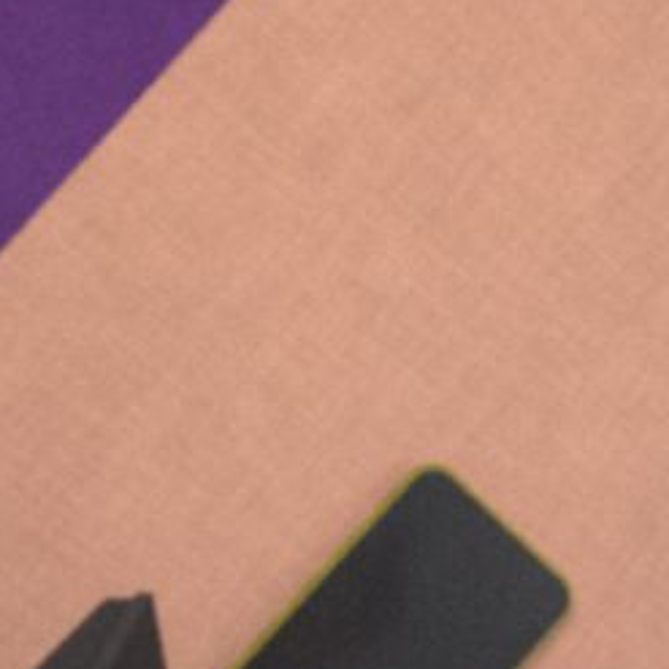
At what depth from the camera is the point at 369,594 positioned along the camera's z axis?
233 mm

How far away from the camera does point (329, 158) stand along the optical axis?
0.267 m

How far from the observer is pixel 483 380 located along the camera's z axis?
10.03 inches

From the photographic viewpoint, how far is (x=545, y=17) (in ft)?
0.915

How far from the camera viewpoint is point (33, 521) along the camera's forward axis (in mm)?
242
